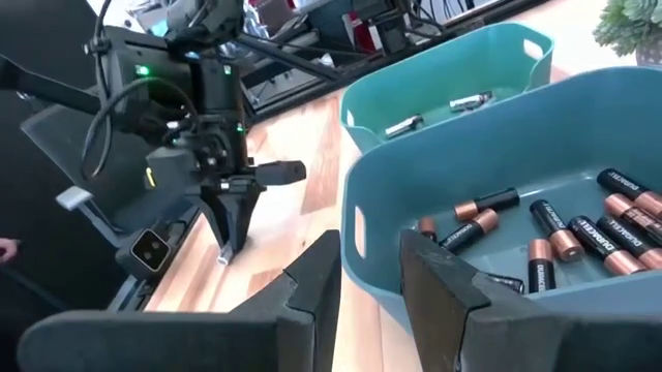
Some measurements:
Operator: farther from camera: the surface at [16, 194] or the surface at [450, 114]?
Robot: surface at [16, 194]
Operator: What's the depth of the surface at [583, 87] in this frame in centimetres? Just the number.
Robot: 22.8
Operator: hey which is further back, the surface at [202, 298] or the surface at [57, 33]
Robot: surface at [57, 33]
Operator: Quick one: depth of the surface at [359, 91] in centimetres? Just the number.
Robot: 42.8
